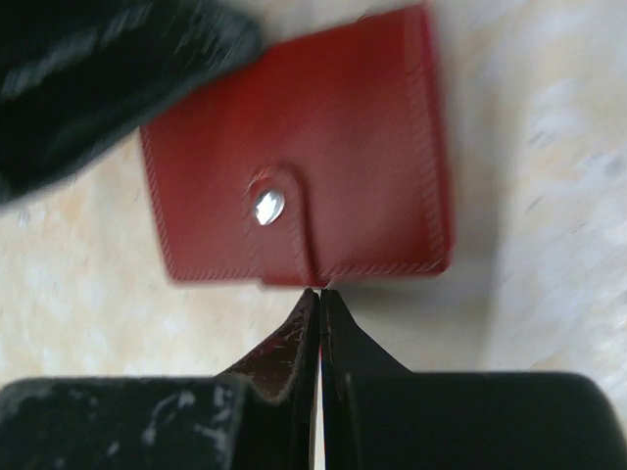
The point at (441, 76) is further than the point at (450, 441) by how much? Answer in millimetres.
96
At what distance from the camera does the point at (511, 50) appear? Answer in millimetres.
117
What is the depth value of the point at (455, 108)? Answer in millimetres.
126
Does the camera see the point at (267, 378) at a greater distance than the point at (220, 216)? (Y/N)
N
Range to the point at (179, 155)? Answer in millimetres.
147
